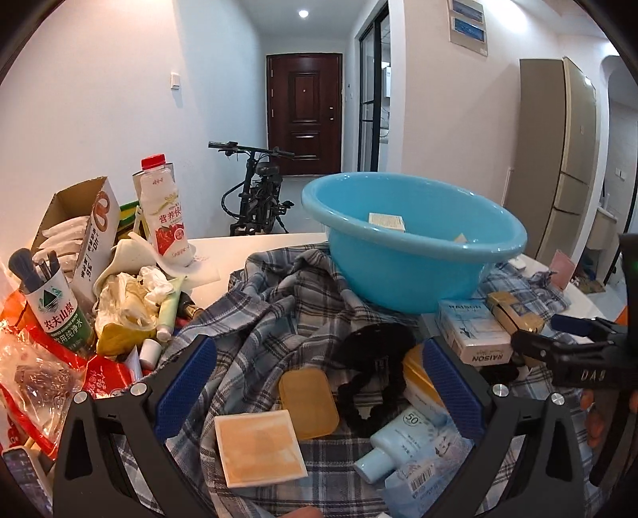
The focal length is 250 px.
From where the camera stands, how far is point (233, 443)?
115 millimetres

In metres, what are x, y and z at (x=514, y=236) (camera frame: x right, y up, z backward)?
(0.219, 0.033, -0.207)

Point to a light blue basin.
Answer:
[415, 255]

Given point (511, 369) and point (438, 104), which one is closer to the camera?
point (511, 369)

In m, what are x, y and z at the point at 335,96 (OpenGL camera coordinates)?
(0.283, 2.643, -3.129)

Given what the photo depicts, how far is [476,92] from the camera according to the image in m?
1.029

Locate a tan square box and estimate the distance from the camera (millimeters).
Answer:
[259,446], 117 millimeters

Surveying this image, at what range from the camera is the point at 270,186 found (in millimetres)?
1726

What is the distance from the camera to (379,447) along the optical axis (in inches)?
5.50

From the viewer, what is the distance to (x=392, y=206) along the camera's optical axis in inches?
16.62

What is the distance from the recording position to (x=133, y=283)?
249 millimetres

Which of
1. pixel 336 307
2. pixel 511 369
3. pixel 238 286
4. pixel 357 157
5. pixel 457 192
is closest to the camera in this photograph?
pixel 511 369

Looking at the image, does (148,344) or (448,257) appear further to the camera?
(148,344)

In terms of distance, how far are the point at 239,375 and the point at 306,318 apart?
0.122m

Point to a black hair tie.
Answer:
(375,367)

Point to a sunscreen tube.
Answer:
(407, 442)

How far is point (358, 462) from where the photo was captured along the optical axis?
13.0 cm

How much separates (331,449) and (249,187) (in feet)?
4.253

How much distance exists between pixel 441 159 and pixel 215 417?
1.662 meters

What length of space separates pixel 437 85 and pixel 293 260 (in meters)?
1.502

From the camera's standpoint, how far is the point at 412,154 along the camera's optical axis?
1314 mm

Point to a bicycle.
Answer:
(259, 191)

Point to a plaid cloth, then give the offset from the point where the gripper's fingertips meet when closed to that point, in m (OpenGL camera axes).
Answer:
(271, 319), offset (-0.043, -0.016, -0.096)
